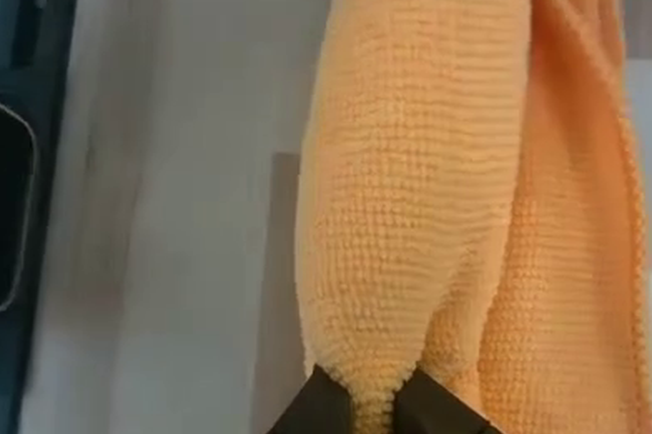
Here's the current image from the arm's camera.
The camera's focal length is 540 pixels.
offset from gripper axis to the towel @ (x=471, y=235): 2.1 cm right; 3.1 cm up
